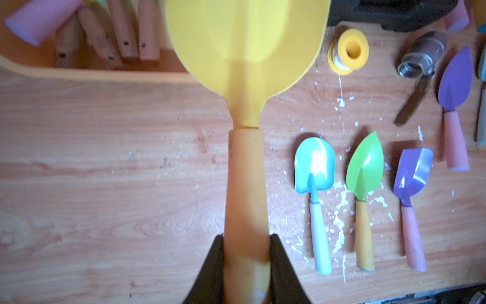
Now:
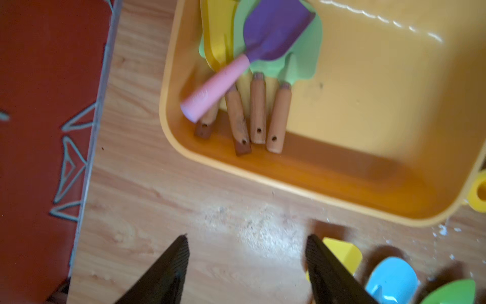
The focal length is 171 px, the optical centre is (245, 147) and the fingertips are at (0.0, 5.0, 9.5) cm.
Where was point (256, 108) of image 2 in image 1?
[117, 22]
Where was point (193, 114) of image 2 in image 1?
[27, 30]
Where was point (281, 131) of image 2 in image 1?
[150, 37]
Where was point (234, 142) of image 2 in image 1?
[101, 61]
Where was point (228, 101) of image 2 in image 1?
[82, 21]
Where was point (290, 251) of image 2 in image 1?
[218, 173]
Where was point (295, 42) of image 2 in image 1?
out of view
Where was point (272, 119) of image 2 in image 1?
[139, 29]
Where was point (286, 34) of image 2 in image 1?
out of view
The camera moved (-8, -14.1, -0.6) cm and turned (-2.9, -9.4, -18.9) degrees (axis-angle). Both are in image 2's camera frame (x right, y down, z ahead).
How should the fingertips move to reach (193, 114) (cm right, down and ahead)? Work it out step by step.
Same point in image 1: (27, 30)
Lens distortion: small
Corrected for the turn = (27, 30) rotated by (2.9, 9.4, 18.9) degrees = (123, -18)
Disparity in y = -18 - 114 = -132 px
Pixels from centre = -18 - 147 = -165 px
Depth = (focal length * move down - pixels from centre * move ahead) / disparity = (171 * (-14.1) - (-165) * (-0.6)) / (-132) = (-2411.1 - 99) / (-132) = -2510.1 / (-132) = 19.0 cm
Right of the camera ≈ -5.8 cm
Down from the camera ≈ -3.4 cm
From the fingertips = (right, down, depth) - fingertips = (-5.8, -3.4, 19.0) - (0.0, 5.0, 9.5) = (-5.8, -8.4, 9.5) cm
Is that point where the fingertips would close? no
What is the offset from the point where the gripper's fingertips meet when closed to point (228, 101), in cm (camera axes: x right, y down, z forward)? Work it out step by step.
Same point in image 1: (82, 21)
Lens distortion: small
Corrected for the turn = (82, 21) rotated by (2.9, 9.4, 18.9) degrees = (168, -17)
Disparity in y = -17 - 101 = -118 px
Pixels from centre = -17 - 147 = -164 px
Depth = (focal length * move down - pixels from centre * move ahead) / disparity = (171 * (-14.1) - (-164) * (-0.6)) / (-118) = (-2411.1 - 98.4) / (-118) = -2509.5 / (-118) = 21.3 cm
Right of the camera ≈ -2.1 cm
Down from the camera ≈ -5.3 cm
From the fingertips = (right, down, depth) - fingertips = (-2.1, -5.3, 21.3) - (0.0, 5.0, 9.5) = (-2.1, -10.3, 11.8) cm
Is that point where the fingertips would close? no
